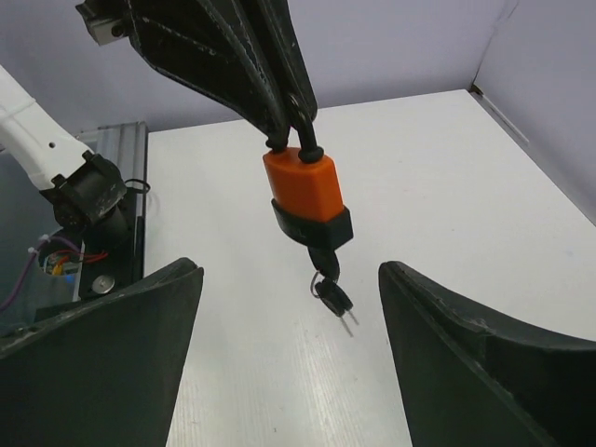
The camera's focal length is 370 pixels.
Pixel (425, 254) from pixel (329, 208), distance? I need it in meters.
0.415 m
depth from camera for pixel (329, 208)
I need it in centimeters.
17.0 cm
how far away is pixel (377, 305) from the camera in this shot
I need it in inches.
19.3 in
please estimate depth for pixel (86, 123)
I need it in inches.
28.6 in
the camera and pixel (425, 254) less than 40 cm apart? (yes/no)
No
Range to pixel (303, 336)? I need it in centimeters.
46.4 cm
